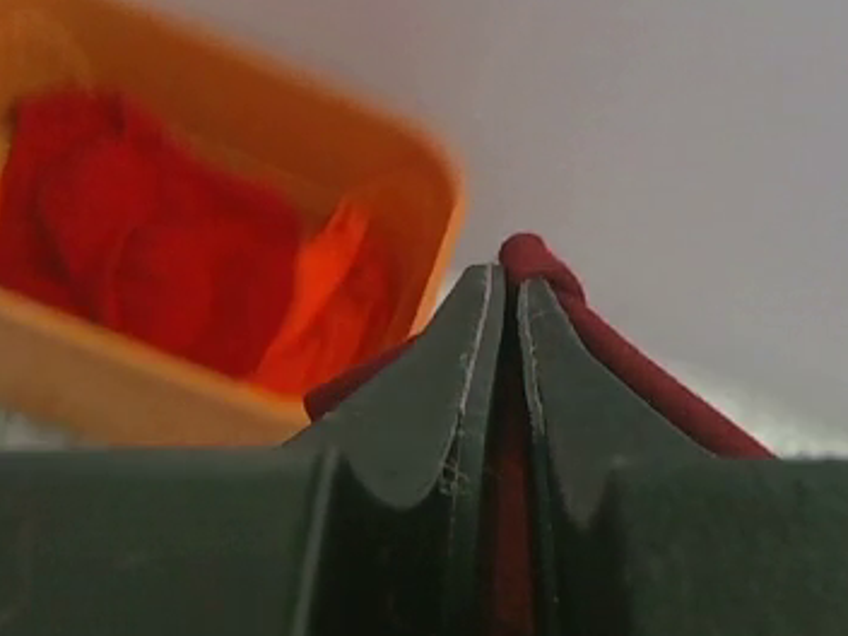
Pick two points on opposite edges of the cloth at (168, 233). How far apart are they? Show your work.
True size: about 30.9 cm
Opposite edges: (5, 168), (387, 321)
Size in pixels = sqrt((387 - 5)^2 + (321 - 168)^2) = 412 px
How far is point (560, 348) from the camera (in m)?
0.108
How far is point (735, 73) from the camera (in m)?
0.680
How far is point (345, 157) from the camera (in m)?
0.743
